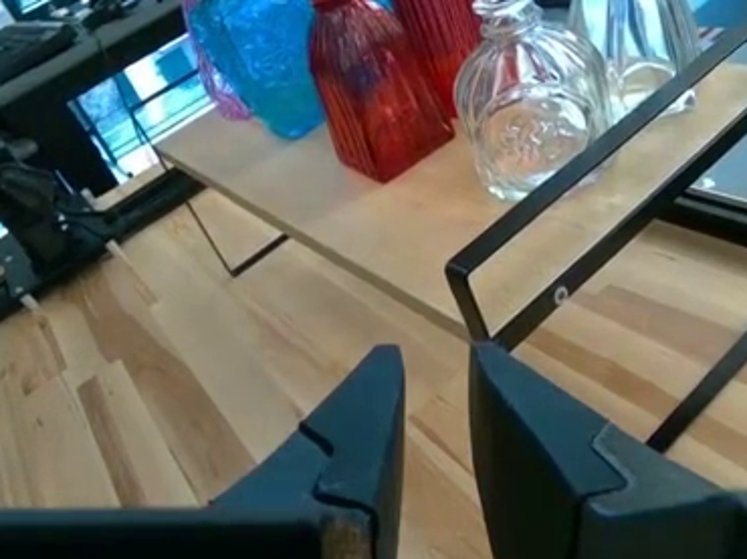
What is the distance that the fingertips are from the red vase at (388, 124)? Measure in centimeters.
The fingertips are 24.6 cm from the red vase at (388, 124).
